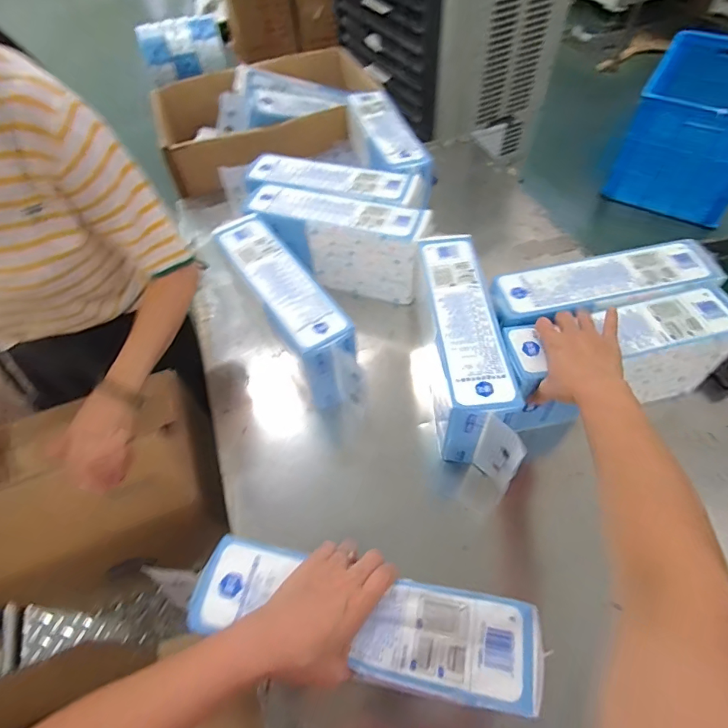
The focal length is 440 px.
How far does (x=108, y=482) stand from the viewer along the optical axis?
60.2cm

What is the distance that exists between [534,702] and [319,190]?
2.533ft

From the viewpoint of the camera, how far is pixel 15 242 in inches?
21.34

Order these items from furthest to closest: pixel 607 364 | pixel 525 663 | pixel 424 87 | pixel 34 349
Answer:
pixel 424 87
pixel 34 349
pixel 607 364
pixel 525 663

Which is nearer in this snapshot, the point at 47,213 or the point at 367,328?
the point at 47,213

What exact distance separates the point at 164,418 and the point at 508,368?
536 millimetres

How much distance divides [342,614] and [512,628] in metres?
0.157

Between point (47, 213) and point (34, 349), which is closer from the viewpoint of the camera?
point (47, 213)

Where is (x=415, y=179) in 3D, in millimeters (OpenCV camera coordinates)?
(92, -330, 782)

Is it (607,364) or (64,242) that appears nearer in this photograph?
(607,364)

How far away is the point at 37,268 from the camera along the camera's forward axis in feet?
1.901

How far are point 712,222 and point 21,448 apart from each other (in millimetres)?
2398

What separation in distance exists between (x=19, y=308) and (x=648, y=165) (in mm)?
2277

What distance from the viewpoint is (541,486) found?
0.793m

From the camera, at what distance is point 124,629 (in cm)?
85.1

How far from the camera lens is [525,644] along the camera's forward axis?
0.400 m

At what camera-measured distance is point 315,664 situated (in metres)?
0.373

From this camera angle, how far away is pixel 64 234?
0.566 m

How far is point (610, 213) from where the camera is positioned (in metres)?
2.085

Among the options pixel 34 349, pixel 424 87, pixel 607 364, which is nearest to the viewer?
pixel 607 364

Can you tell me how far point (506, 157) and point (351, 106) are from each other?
2.086 feet

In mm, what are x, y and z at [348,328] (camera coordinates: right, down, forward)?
(-21, -49, 614)

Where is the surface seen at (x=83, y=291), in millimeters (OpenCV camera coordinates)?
(-407, -105, 635)
